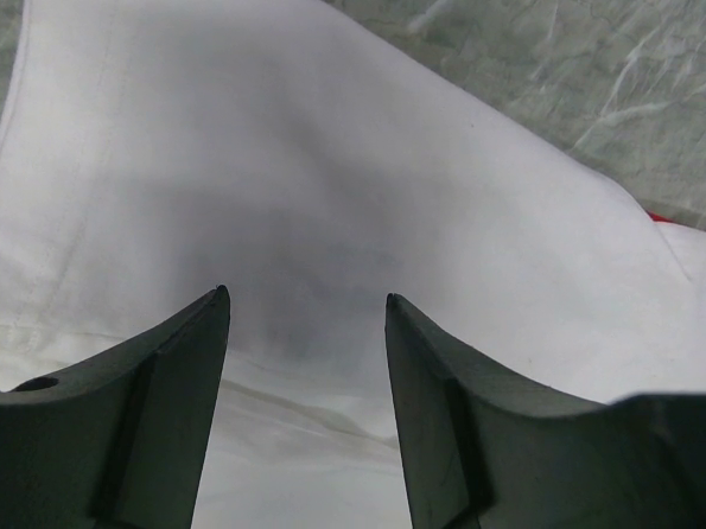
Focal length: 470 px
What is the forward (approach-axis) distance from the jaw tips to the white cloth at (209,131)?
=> 1.5 inches in the pointing direction.
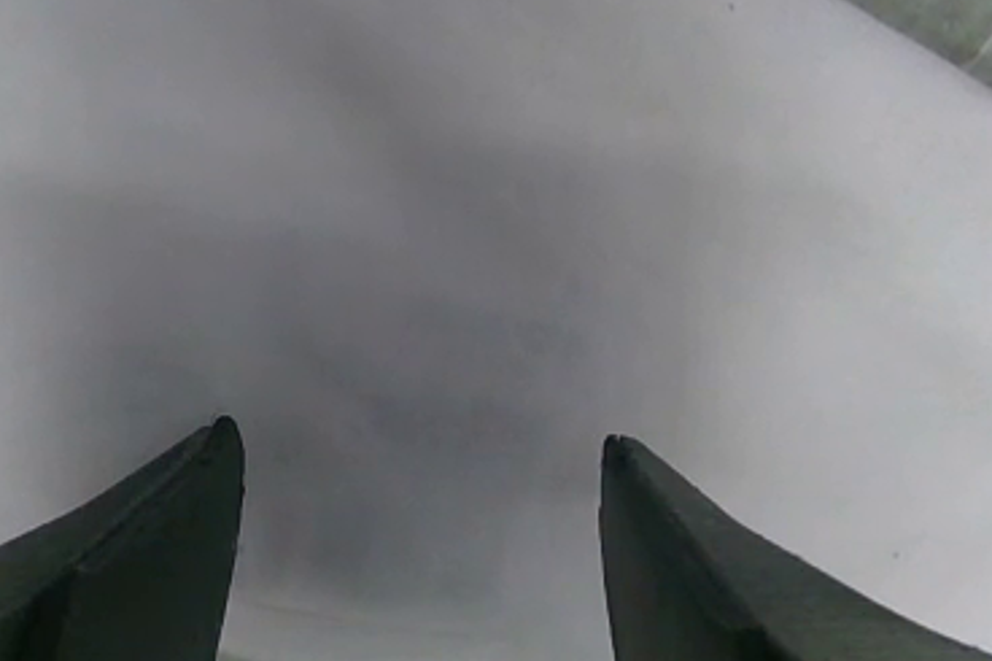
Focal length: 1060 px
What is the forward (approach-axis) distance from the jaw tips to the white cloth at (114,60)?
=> 1.2 inches in the pointing direction.
